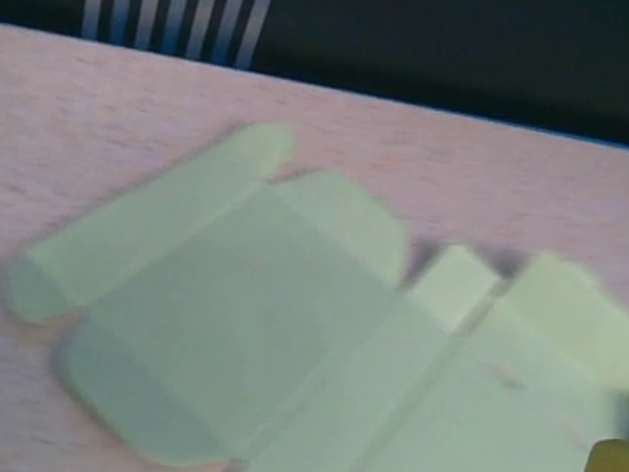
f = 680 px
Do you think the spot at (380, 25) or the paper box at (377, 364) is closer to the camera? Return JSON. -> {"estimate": "paper box at (377, 364)"}
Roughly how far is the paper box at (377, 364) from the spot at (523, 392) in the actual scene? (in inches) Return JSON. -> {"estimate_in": 3.3}
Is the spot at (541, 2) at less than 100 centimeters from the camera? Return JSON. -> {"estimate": true}
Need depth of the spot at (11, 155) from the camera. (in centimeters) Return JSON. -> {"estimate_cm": 35.1}
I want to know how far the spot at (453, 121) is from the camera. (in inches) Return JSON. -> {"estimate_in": 20.6}
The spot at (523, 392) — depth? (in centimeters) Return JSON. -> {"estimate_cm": 37.5}
